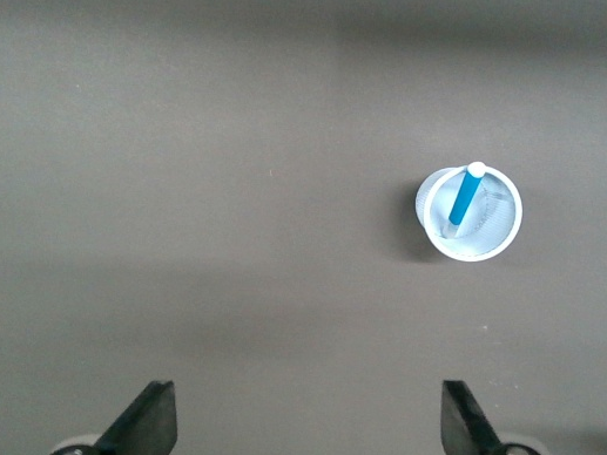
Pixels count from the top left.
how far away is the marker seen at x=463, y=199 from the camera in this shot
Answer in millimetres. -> about 432mm
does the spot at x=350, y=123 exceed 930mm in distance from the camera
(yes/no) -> no
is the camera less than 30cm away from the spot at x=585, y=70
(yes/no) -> no
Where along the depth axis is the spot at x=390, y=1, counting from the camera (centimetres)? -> about 48.2cm
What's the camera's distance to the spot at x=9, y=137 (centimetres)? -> about 54.5cm
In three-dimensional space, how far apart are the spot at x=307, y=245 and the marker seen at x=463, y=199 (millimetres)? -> about 185mm
